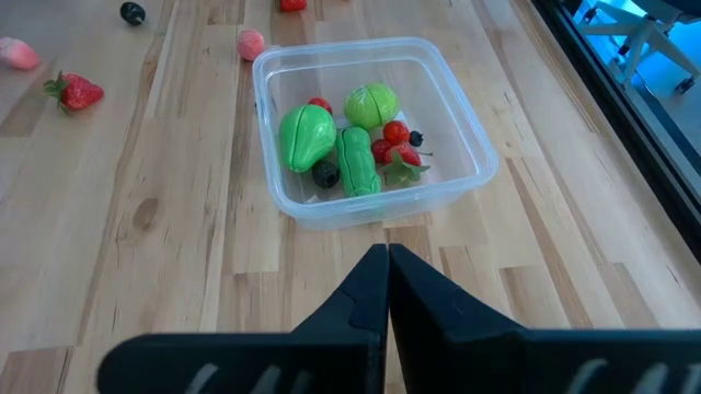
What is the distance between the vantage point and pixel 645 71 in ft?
6.85

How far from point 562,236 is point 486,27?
1.020 ft

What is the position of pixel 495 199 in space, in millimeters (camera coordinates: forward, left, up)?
(334, -131, -1)

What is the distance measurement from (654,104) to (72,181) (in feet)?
8.37

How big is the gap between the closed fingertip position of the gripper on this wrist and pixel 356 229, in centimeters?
19.8

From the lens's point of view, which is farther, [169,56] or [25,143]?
[169,56]

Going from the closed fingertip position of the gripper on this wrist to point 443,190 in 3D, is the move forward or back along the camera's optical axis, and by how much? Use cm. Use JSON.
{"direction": "forward", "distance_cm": 15.2}

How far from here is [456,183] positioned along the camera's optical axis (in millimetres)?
264

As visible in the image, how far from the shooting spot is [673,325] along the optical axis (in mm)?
286

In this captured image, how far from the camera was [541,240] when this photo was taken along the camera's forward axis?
0.32 metres

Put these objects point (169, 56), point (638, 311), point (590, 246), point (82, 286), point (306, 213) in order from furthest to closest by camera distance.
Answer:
point (169, 56) > point (590, 246) > point (638, 311) > point (82, 286) > point (306, 213)

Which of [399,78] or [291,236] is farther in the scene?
[399,78]

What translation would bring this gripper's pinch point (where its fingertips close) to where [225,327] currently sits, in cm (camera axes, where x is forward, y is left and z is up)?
(14.7, 10.6, -7.5)

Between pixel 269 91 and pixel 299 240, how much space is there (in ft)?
0.45

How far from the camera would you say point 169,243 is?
0.28m

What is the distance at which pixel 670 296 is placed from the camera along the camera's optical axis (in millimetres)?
299

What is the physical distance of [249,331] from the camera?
0.841 feet

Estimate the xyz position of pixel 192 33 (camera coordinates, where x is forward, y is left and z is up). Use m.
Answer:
(0.419, 0.195, 0.197)

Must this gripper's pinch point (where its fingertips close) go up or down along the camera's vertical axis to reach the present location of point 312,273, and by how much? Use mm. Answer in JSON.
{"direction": "down", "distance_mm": 40}

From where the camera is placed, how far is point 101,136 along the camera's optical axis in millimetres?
331

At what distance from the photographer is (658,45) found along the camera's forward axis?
2.11 meters

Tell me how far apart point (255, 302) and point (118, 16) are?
1.293 feet

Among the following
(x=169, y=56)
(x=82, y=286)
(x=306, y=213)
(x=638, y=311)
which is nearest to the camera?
(x=306, y=213)

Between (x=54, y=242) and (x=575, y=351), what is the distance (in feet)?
1.16

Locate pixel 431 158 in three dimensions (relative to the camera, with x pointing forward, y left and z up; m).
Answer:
(0.349, -0.073, 0.040)

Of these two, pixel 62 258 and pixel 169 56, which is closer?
pixel 62 258

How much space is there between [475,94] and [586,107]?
133 mm
